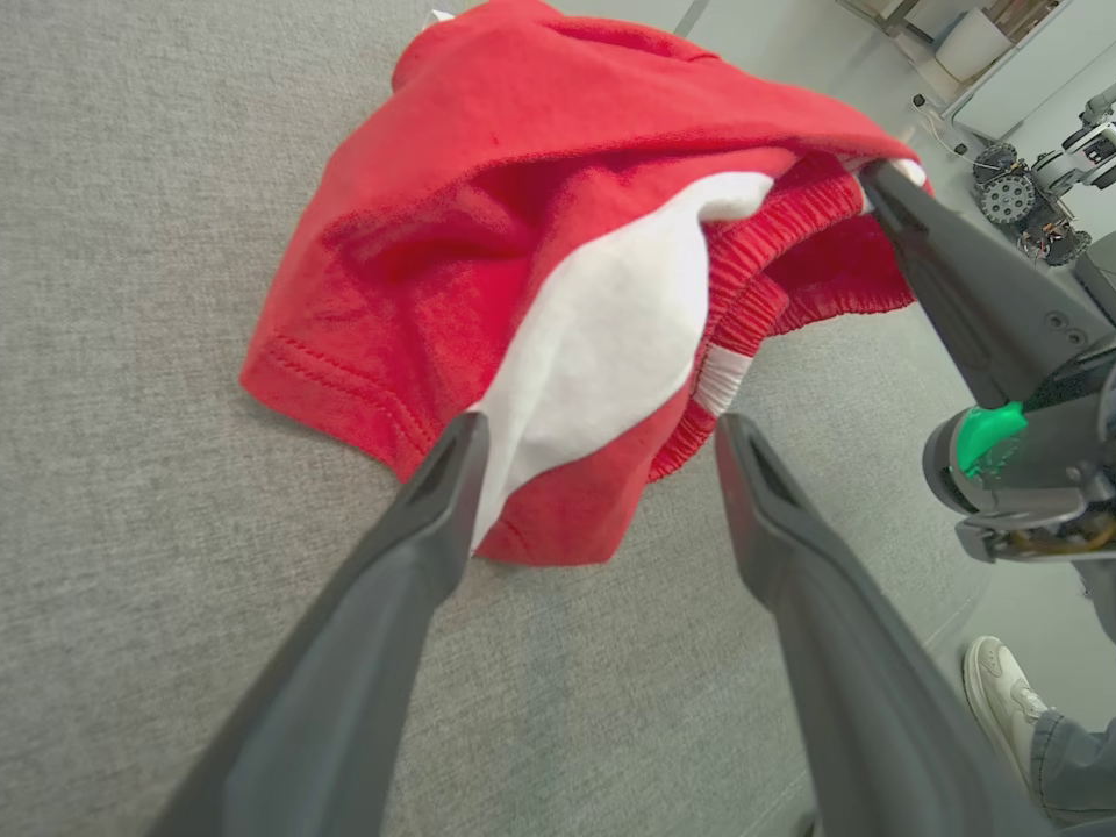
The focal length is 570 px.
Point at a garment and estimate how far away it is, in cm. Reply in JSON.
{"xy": [585, 219], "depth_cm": 11.4}
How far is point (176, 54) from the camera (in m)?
0.168
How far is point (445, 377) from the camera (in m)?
0.128
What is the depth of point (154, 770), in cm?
10.1
